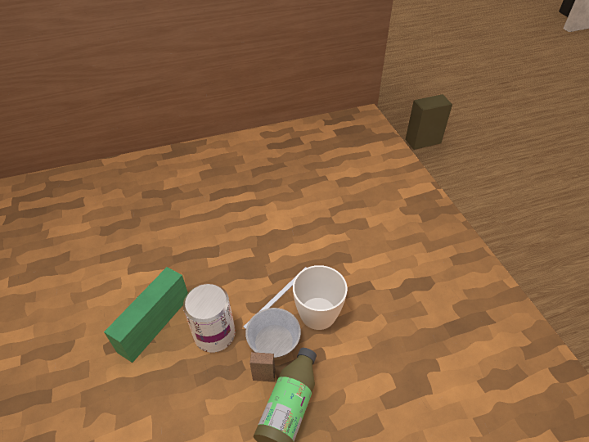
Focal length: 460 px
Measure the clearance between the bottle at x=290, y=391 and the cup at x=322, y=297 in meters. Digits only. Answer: 0.05
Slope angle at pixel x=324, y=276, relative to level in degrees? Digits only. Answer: 84
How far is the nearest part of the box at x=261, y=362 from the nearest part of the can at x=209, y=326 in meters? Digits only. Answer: 0.06
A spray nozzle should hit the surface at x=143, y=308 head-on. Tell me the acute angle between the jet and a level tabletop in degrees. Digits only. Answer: 89
